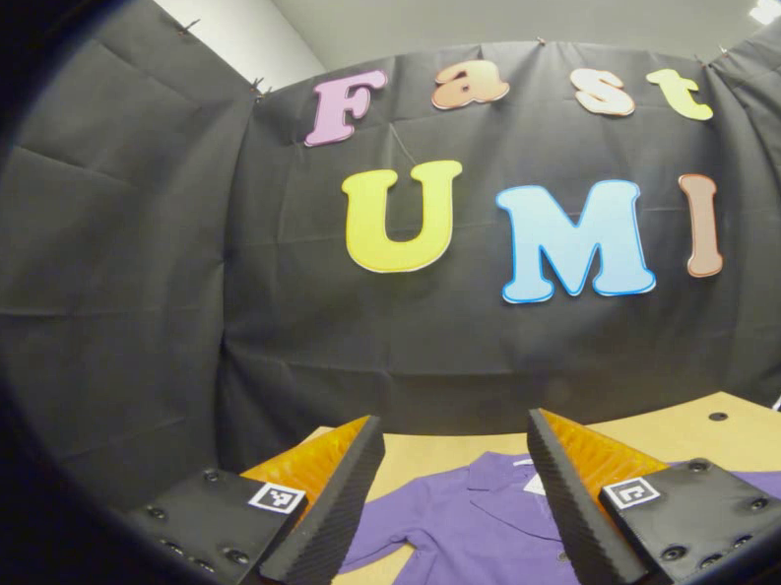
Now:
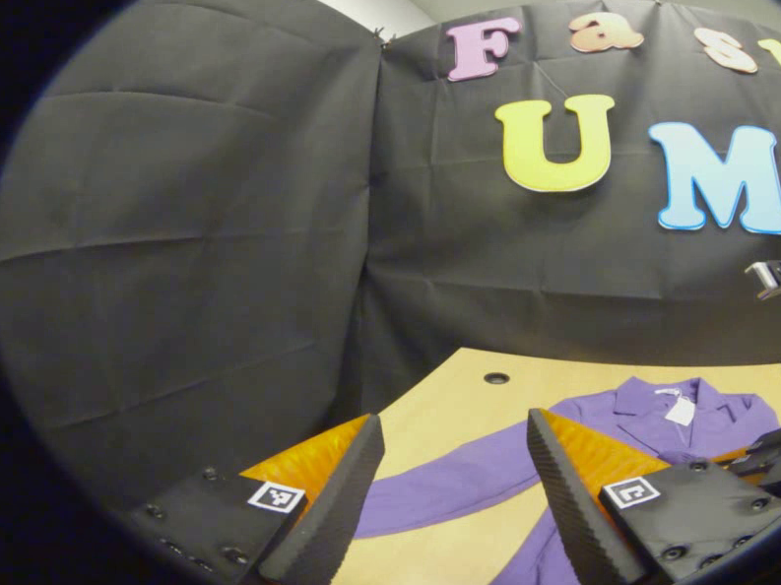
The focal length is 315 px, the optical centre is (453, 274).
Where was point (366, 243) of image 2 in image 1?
[223, 322]
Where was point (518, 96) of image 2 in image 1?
[367, 164]
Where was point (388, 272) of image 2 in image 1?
[246, 352]
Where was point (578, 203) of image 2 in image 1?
[423, 281]
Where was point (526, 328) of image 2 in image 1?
[378, 408]
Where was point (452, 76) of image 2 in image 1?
[309, 140]
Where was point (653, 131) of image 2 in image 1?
[501, 198]
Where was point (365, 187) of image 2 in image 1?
[221, 260]
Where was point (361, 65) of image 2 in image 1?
[230, 123]
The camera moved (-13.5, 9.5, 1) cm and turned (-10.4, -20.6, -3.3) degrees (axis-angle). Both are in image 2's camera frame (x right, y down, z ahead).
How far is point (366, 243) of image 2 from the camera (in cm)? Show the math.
In image 1: (223, 322)
Lens distortion: too large to triangulate
Estimated depth ≈ 118.9 cm
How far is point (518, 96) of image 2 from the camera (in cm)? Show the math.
In image 1: (367, 164)
Lens distortion: too large to triangulate
Estimated depth ≈ 87.8 cm
